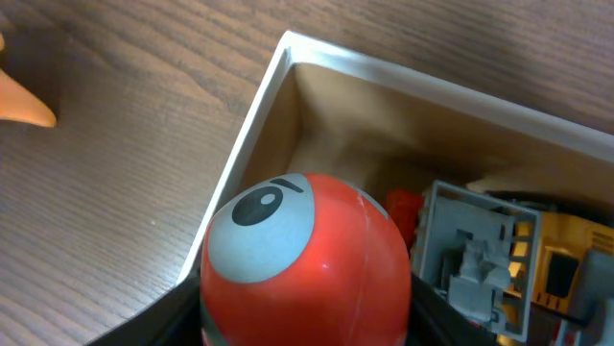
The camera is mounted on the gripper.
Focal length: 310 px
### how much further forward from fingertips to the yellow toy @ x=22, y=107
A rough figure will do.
The axial distance from the jaws to the yellow toy @ x=22, y=107 is 10cm.

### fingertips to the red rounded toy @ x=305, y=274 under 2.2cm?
nope

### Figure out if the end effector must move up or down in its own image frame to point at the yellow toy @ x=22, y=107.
For the jaws to point directly at the yellow toy @ x=22, y=107, the camera frame direction is up.

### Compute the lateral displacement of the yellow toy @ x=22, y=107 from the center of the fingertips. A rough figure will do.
To line the gripper up with the yellow toy @ x=22, y=107, it needs to move 16cm left.

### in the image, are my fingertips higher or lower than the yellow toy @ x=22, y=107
The fingertips are lower in the image.

